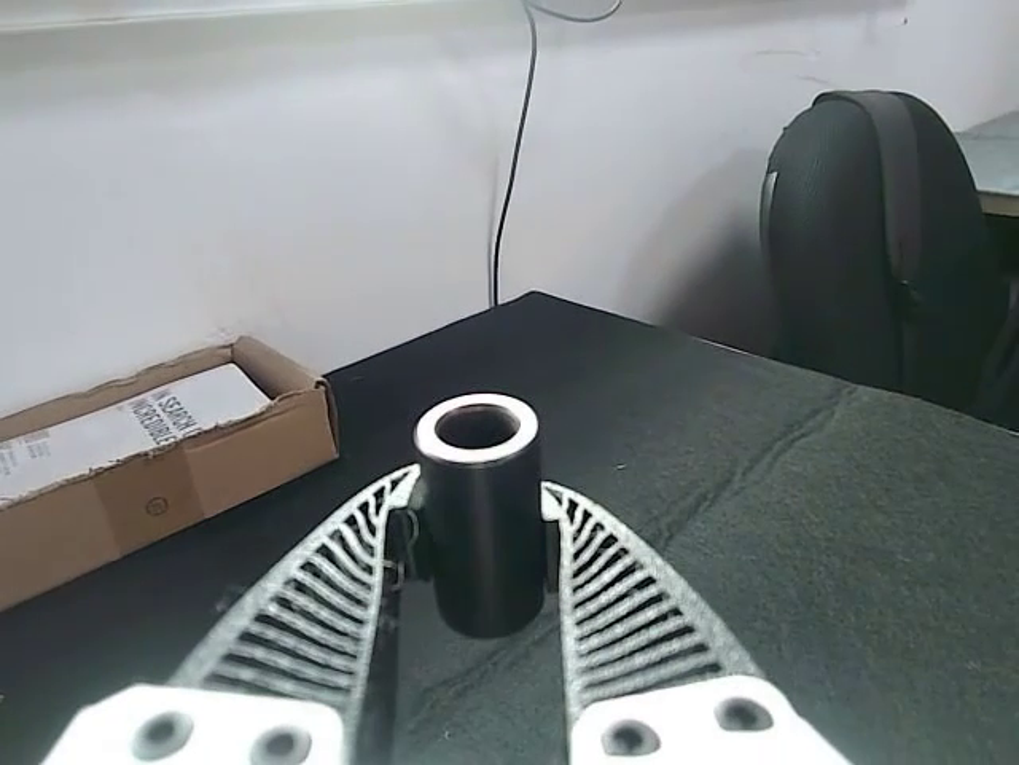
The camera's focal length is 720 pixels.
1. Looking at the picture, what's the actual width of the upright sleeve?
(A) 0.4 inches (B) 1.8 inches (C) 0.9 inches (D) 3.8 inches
(C) 0.9 inches
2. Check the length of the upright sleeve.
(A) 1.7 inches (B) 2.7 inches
(A) 1.7 inches
